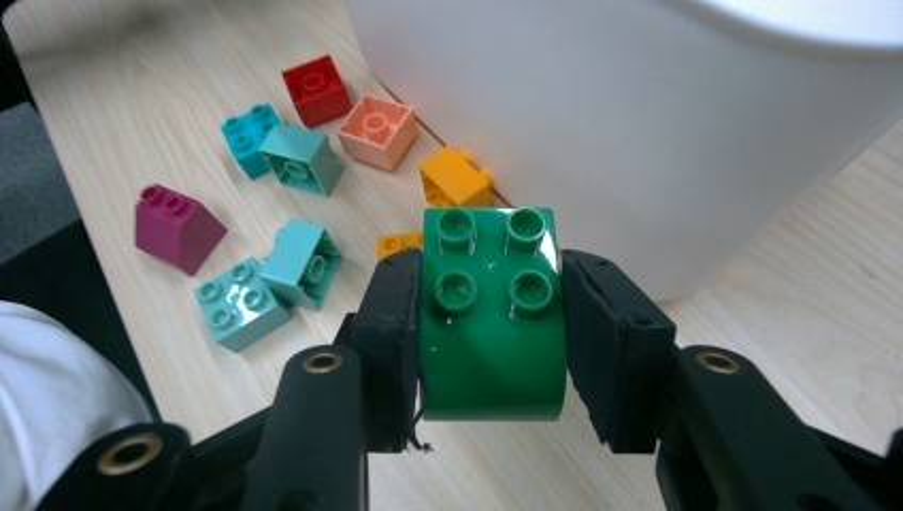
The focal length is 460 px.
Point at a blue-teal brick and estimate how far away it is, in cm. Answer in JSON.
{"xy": [303, 262], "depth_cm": 20.5}
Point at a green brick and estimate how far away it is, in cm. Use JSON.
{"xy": [493, 356], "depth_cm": 9.4}
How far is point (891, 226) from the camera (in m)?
0.22
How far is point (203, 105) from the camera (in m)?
0.30
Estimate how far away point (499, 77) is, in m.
0.17
